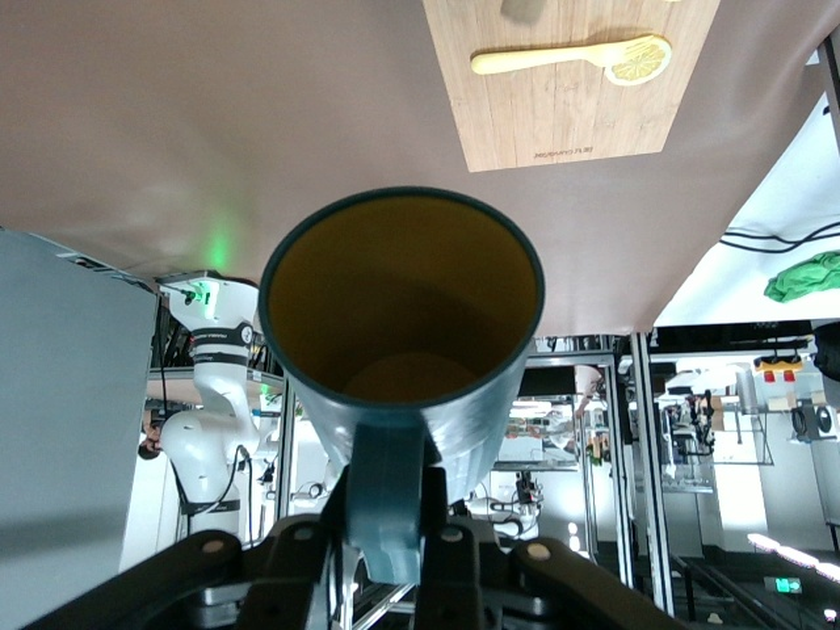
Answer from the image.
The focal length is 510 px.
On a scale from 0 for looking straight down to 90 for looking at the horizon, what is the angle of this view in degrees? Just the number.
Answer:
75
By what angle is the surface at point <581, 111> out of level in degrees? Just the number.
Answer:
0
